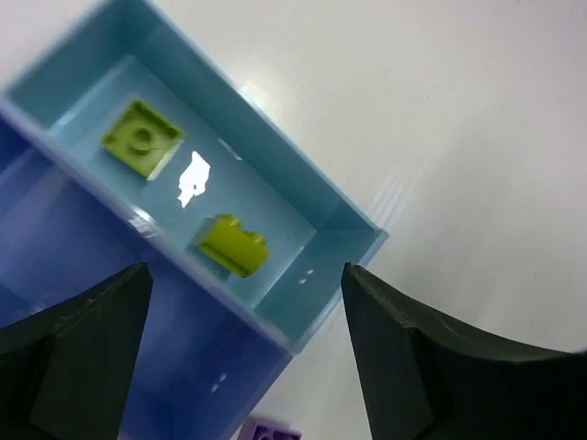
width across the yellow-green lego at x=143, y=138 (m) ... 0.033
